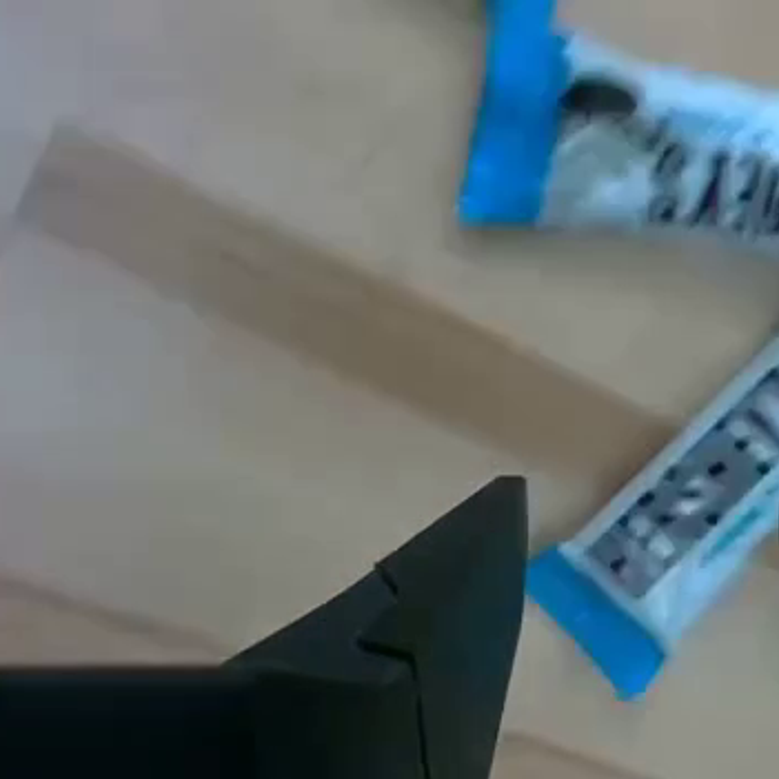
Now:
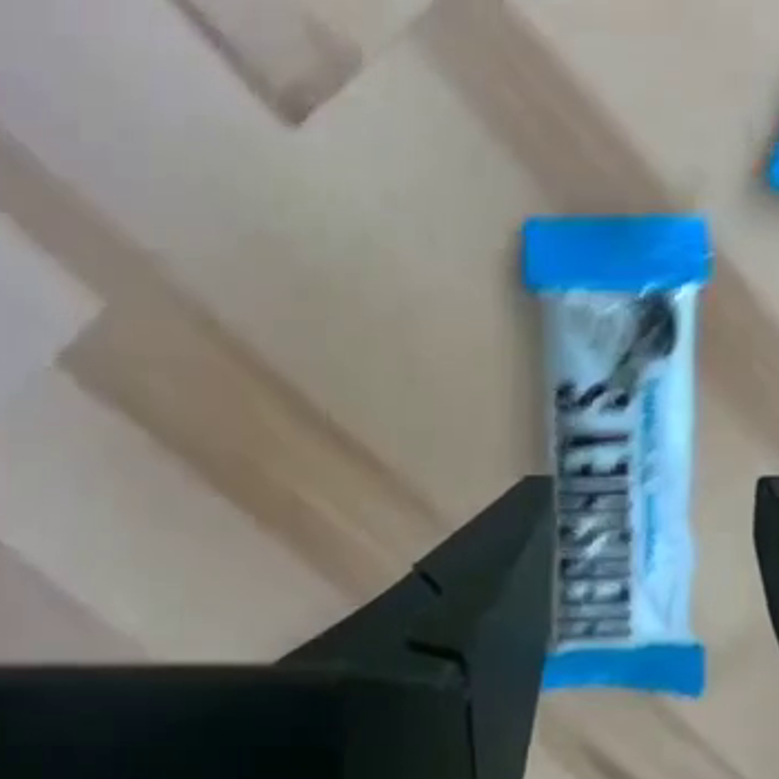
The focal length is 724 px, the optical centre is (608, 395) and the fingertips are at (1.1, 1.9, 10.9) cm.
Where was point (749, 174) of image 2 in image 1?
[454, 220]
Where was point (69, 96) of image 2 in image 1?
out of view
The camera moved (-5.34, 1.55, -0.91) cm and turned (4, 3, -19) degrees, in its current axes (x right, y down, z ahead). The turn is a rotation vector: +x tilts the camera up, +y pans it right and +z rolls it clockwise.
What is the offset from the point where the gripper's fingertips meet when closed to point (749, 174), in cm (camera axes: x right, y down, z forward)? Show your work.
In image 1: (454, 220)
Lens distortion: small
With the camera's turn undone = (454, 220) rotated by (-4, -3, 19) degrees = (475, 224)
Disparity in x = 475 - 749 = -274 px
Pixels from centre = 475 - 608 = -133 px
Depth = (focal length × move right - pixels from centre × move ahead) / disparity = (724 × (-5.34) - (-133) × (-0.91)) / (-274) = (-3866.16 - 121.03) / (-274) = -3987.19 / (-274) = 14.6 cm
Right of the camera = (x - centre x) × depth / focal length = (749 - 608) × 14.6 / 724 = 2.8 cm
Down from the camera = (y - centre y) × depth / focal length = (174 - 395) × 14.6 / 724 = -4.5 cm
From the fingertips = (right, down, depth) - fingertips = (2.8, -4.5, 14.6) - (1.1, 1.9, 10.9) = (1.7, -6.4, 3.7) cm
Between the fingers? no
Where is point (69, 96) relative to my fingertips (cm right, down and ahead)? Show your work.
In image 1: out of view, so can't triangulate
Depth ≈ 11.7 cm
Right of the camera = (x - centre x) × depth / focal length = (69 - 608) × 11.7 / 724 = -8.7 cm
Down from the camera = (y - centre y) × depth / focal length = (96 - 395) × 11.7 / 724 = -4.8 cm
From the fingertips = (right, down, depth) - fingertips = (-8.7, -4.8, 11.7) - (1.1, 1.9, 10.9) = (-9.8, -6.7, 0.8) cm
Between the fingers? no
